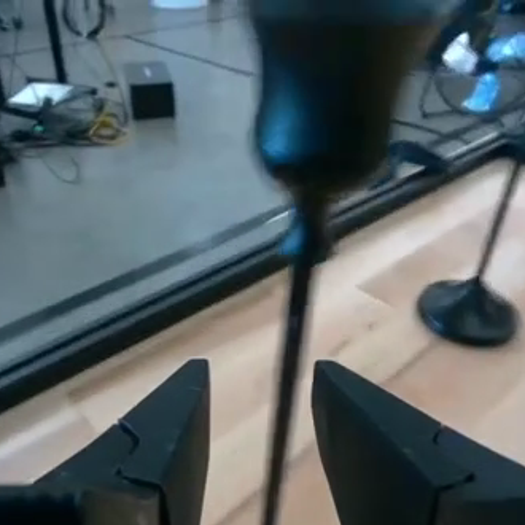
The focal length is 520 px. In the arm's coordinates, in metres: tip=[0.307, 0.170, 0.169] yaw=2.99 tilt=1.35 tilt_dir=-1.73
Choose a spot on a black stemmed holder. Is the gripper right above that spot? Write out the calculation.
Black stemmed holder: pixel (468, 312)
Where the gripper would land: (263, 385)
Offset right in the image: about 0.170 m
Offset up in the image: about 0.216 m
Image right, in the arm's axes = (cos(yaw), sin(yaw)) = (cos(2.99), sin(2.99)) = (-0.989, 0.151)
Image up, in the arm's axes = (-sin(yaw), cos(yaw)) = (-0.151, -0.989)
Move = offset right * image right + offset up * image up = 0.170 * (-0.989, 0.151) + 0.216 * (-0.151, -0.989) = (-0.201, -0.188) m
Goal = tip + move = (0.307, 0.170) + (-0.201, -0.188) = (0.106, -0.018) m
Length of the move = sqrt((-0.201)^2 + (-0.188)^2) = 0.275 m
Lined up (within 0.02 m)? 0.275 >= 0.02, so no
